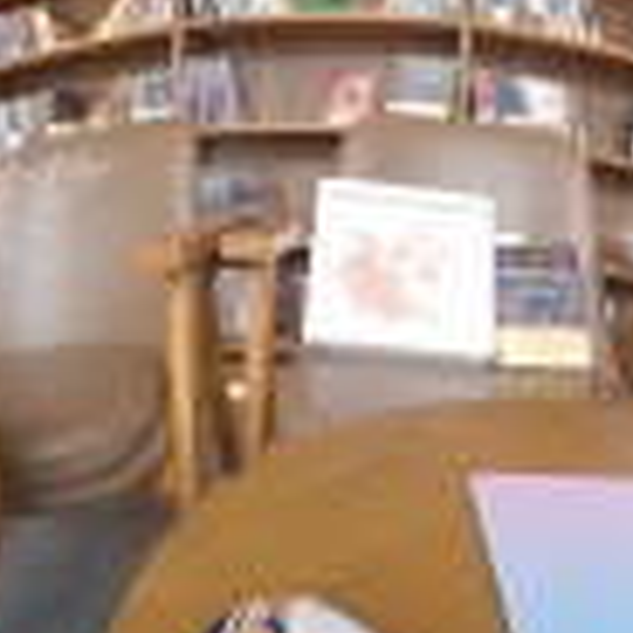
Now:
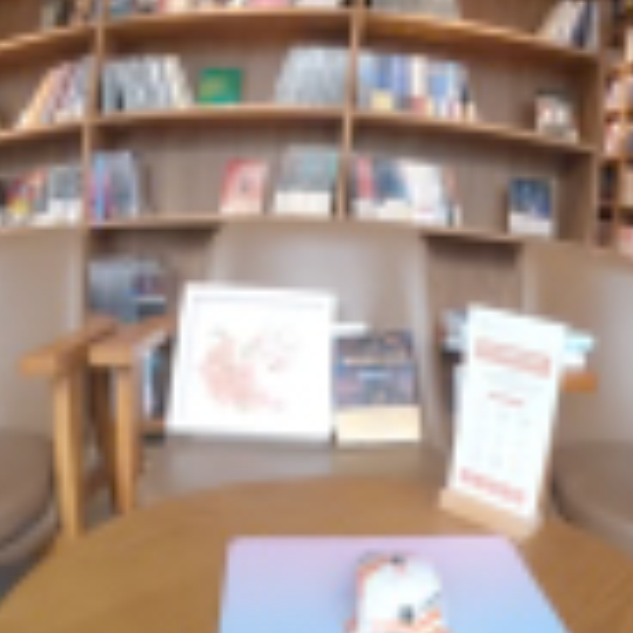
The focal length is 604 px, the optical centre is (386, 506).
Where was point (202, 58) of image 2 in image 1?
out of view
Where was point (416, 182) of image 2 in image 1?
[539, 100]
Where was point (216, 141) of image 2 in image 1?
[318, 50]
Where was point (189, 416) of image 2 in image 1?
[327, 326]
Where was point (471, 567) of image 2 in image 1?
out of view
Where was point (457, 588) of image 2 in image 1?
out of view
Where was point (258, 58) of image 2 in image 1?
out of view
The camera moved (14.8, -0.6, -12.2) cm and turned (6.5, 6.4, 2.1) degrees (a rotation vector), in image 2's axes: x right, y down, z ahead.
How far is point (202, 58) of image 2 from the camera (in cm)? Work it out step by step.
Same point in image 1: out of view, so can't triangulate
Depth by eye ≈ 161.4 cm
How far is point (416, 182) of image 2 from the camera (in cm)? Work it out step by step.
Same point in image 1: (539, 100)
Lens distortion: too large to triangulate
Depth by eye ≈ 174.9 cm
